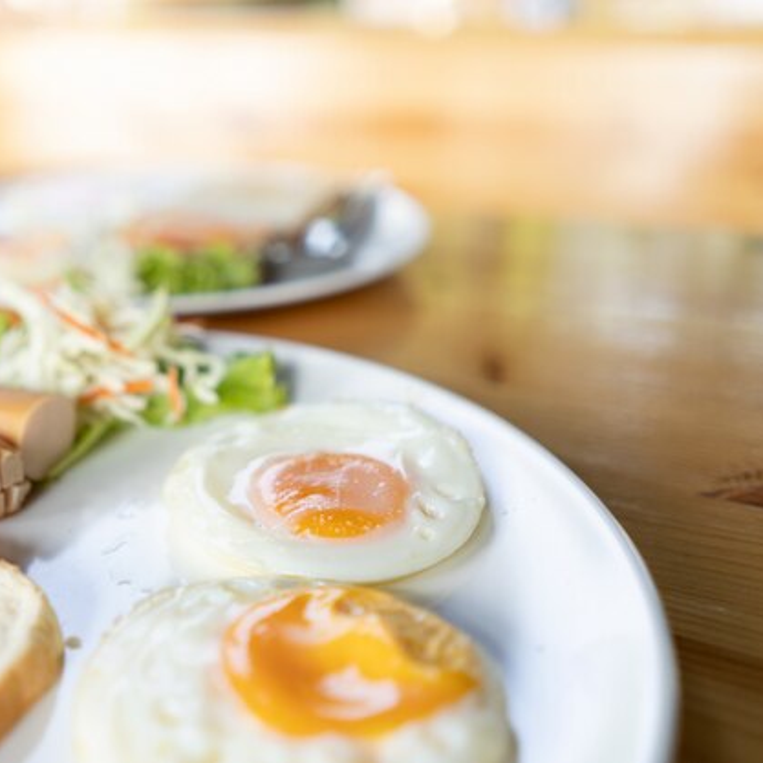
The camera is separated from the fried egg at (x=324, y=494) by 34.0 cm.
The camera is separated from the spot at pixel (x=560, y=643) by 29.7 cm.
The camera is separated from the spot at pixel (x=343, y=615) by 29.5 cm.
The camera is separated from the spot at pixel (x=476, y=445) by 35.9 cm.
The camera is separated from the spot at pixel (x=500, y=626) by 30.6 cm.
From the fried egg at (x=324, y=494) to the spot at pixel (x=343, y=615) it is 5.1 cm.
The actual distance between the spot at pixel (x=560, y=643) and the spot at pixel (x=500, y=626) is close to 1.5 cm.
